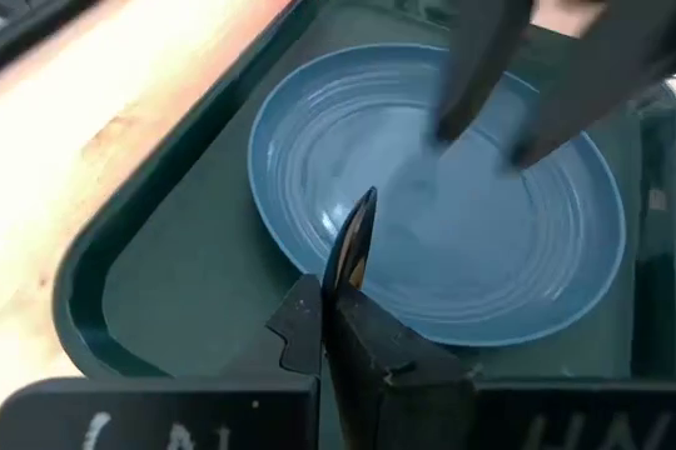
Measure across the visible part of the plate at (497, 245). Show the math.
Real span ≈ 26.5 cm
Edges: (267, 99), (611, 281)
Span in the image = √((611 − 267)² + (281 − 99)²) = 389 px
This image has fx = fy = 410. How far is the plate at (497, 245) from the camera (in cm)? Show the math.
Depth = focal length × real span / span in the image = 410 × 26.5 / 389 = 27.9 cm
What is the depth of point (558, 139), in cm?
10.9
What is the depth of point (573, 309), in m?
0.25
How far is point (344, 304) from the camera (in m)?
0.09
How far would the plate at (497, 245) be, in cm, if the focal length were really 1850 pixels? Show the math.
Depth = focal length × real span / span in the image = 1850 × 26.5 / 389 = 126.0 cm
